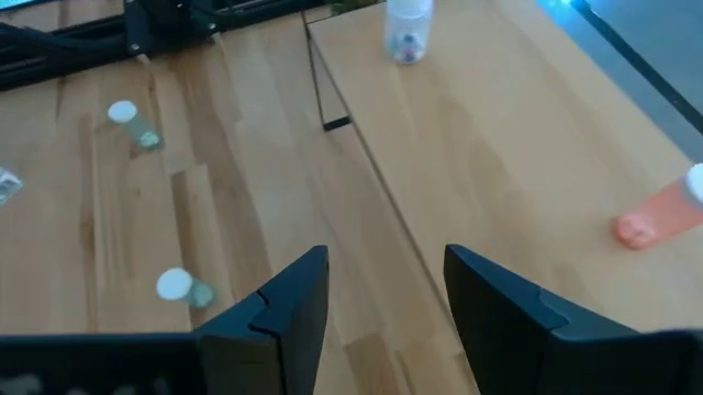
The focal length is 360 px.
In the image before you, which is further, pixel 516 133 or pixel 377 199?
pixel 377 199

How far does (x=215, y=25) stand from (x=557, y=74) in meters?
0.44

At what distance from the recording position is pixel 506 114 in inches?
10.34

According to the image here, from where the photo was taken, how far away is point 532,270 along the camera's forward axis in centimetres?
21.0

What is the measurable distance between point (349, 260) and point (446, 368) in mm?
135

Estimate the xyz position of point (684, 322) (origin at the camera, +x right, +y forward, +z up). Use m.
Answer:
(0.179, 0.194, -0.068)

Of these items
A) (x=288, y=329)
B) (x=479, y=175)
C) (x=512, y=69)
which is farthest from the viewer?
(x=512, y=69)

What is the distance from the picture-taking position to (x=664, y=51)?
5.355ft

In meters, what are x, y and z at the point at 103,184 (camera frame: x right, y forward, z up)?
(-0.300, 0.414, 0.016)

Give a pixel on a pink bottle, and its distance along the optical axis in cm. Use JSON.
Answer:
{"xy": [656, 223], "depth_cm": 19.3}

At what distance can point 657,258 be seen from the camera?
210 mm

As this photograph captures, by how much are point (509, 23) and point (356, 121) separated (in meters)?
0.17

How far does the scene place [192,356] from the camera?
35 millimetres

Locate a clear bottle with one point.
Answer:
(409, 25)

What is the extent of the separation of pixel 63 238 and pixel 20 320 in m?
0.09

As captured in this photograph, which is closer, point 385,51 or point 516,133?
point 516,133

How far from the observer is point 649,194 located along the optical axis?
229 millimetres

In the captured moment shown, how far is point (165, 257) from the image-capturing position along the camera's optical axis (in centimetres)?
37.4

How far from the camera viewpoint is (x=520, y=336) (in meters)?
0.07
